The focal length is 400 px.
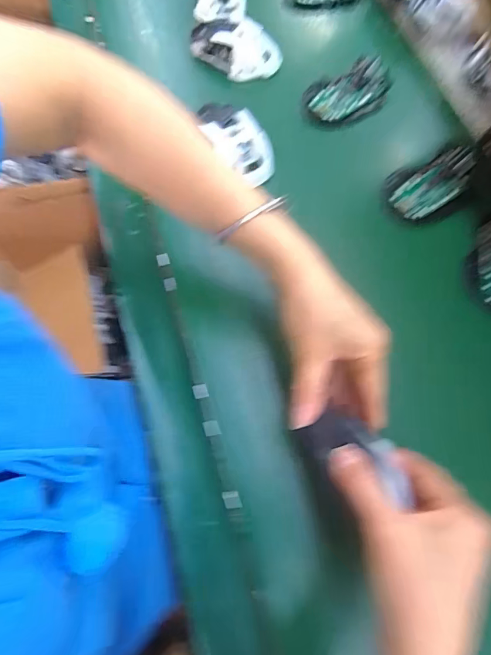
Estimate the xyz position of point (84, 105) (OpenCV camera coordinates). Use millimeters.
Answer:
(-105, -145, 260)

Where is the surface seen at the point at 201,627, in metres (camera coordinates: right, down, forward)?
(-0.032, 0.218, 0.289)

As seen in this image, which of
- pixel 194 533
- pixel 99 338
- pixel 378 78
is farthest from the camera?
pixel 99 338

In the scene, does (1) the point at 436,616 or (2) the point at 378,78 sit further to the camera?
(2) the point at 378,78

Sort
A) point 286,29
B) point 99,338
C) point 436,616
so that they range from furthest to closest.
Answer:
1. point 99,338
2. point 286,29
3. point 436,616

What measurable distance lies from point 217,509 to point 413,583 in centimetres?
15.9

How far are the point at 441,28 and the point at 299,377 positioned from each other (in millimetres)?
529

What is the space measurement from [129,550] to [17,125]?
322 mm

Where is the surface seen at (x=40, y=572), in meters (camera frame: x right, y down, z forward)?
(-0.115, 0.137, 0.223)

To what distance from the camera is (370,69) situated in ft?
1.559

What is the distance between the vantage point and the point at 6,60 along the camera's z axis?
243 millimetres

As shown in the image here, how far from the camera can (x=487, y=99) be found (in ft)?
1.566

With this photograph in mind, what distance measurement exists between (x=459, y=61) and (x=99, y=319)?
0.803m

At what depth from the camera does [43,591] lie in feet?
0.727

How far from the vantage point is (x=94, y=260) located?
100.1 cm

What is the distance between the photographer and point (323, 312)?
281 mm

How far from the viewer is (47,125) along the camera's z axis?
0.266 m

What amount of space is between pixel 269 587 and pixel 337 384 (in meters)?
0.162

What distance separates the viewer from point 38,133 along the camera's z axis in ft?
0.879

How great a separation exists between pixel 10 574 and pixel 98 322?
2.475 ft

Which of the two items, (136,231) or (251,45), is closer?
(136,231)

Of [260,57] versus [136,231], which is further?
[260,57]

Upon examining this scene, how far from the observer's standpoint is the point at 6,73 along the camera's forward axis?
0.807 feet
